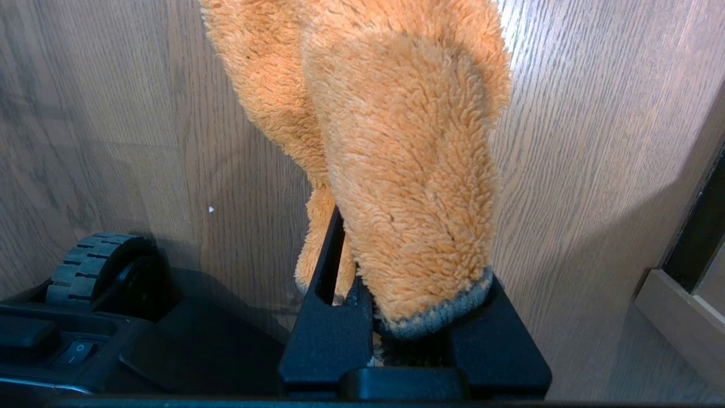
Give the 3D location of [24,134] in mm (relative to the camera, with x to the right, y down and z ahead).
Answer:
(-409, -89, 441)

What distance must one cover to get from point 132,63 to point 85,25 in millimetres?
55

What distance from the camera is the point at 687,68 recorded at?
33.0cm

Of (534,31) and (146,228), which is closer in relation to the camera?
(534,31)

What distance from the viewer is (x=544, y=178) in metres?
0.394

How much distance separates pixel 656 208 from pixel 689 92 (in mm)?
120

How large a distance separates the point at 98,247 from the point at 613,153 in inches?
22.20

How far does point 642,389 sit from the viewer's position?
1.630 feet

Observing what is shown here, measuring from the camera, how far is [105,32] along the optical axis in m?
0.382

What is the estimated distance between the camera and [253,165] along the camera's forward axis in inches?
17.16

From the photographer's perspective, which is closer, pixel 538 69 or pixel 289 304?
pixel 538 69

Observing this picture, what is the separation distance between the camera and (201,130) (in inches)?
16.58

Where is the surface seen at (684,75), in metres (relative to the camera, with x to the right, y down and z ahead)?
(0.295, -0.121, 0.332)

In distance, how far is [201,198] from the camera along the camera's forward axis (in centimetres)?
45.9

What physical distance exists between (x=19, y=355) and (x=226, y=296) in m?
0.239

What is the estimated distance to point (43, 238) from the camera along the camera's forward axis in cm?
51.0
